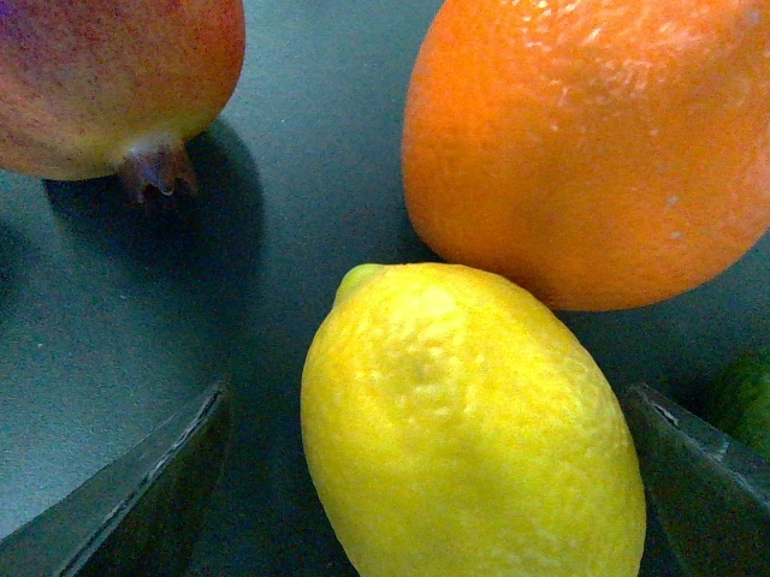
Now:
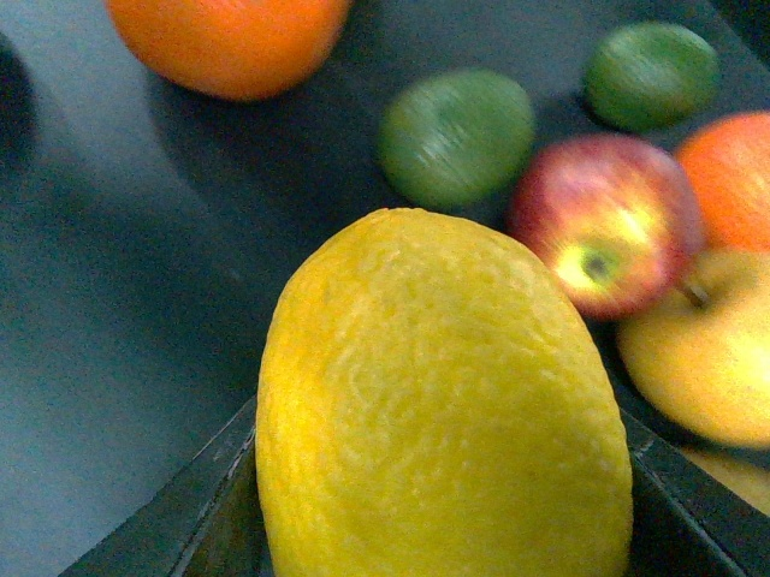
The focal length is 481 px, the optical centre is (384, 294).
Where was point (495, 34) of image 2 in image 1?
out of view
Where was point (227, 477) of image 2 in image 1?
on the gripper
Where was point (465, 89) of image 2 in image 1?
out of view
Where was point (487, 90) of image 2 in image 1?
out of view
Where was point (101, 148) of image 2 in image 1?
hidden
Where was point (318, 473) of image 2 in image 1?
moved
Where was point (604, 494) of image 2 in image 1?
on the gripper
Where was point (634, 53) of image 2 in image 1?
out of view
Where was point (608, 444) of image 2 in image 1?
on the gripper
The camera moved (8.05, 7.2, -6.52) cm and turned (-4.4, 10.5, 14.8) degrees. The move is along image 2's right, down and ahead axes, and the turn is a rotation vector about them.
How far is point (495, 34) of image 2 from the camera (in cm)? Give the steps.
In image 1: out of view, so can't triangulate
Depth by eye ≈ 25.8 cm
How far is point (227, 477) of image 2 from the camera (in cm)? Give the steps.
In image 1: it moves with the camera, so can't triangulate
Depth by eye ≈ 7.0 cm
